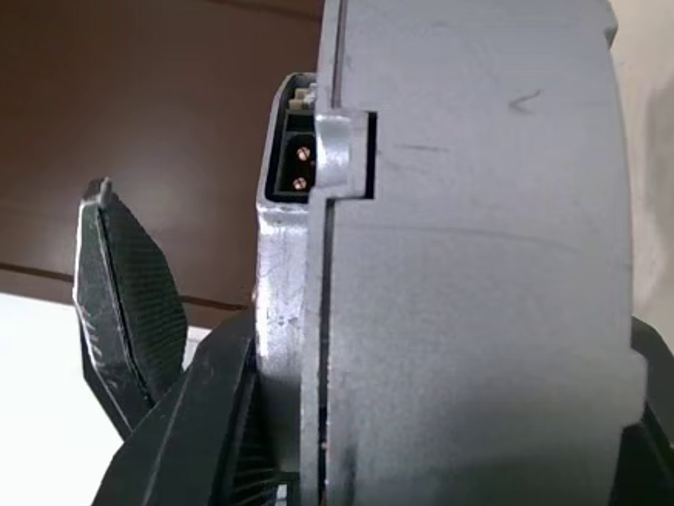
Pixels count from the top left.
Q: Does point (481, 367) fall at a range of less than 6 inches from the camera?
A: yes
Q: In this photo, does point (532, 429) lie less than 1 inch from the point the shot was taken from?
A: no
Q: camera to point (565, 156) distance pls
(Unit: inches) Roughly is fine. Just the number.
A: 3
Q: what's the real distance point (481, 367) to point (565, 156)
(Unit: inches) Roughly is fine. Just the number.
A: 1
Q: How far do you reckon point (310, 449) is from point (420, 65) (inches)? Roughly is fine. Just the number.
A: 2
